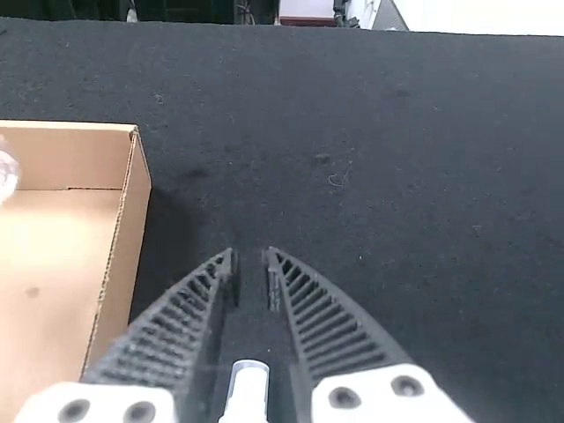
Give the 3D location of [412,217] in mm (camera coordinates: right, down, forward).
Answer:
(89, 7, 261)

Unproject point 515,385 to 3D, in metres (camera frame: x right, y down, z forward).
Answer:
(0.121, 0.090, 0.202)

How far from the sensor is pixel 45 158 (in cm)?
23.1

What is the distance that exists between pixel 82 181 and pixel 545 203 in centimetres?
30.8

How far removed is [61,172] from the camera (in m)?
0.24

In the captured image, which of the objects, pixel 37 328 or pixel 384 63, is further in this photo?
pixel 384 63

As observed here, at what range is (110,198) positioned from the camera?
9.87 inches

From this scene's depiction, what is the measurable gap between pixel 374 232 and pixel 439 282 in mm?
47

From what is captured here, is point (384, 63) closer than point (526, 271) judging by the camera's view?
No

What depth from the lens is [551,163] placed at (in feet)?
0.99

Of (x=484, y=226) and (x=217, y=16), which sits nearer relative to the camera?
(x=484, y=226)

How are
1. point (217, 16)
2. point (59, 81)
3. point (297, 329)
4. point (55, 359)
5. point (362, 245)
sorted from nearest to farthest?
1. point (297, 329)
2. point (55, 359)
3. point (362, 245)
4. point (59, 81)
5. point (217, 16)

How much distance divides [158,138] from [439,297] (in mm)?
213

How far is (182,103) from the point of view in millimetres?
311

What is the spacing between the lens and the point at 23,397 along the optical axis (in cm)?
18.2

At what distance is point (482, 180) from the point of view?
11.24 inches

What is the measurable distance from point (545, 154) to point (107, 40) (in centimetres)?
37.5

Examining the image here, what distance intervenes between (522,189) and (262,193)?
0.18 m

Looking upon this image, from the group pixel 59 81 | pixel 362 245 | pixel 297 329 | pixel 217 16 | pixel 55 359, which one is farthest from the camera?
pixel 217 16

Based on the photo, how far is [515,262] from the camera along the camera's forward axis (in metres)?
0.25

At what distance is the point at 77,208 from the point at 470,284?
23.9 cm

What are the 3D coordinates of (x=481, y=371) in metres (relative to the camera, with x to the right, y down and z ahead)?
(0.105, 0.084, 0.205)

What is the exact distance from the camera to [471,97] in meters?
0.34
